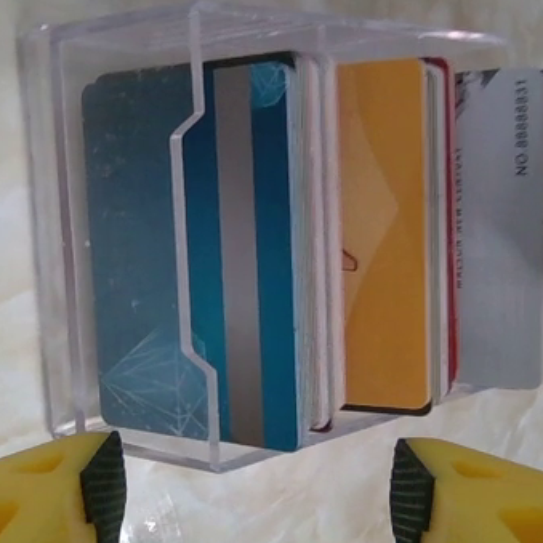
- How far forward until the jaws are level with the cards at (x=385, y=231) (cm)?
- 6.7 centimetres
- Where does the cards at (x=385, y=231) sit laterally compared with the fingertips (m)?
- 0.030 metres right
